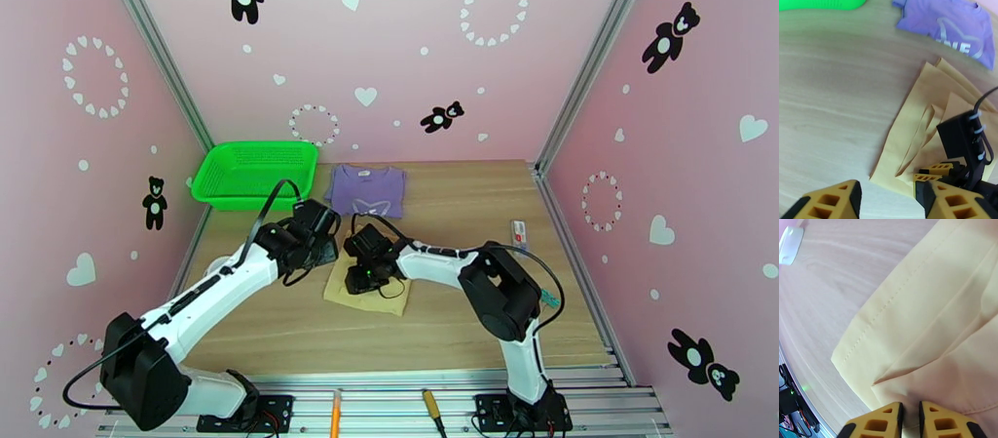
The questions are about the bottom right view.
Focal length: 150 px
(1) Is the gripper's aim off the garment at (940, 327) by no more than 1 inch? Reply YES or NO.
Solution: NO
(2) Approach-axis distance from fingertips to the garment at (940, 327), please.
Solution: about 2.4 centimetres
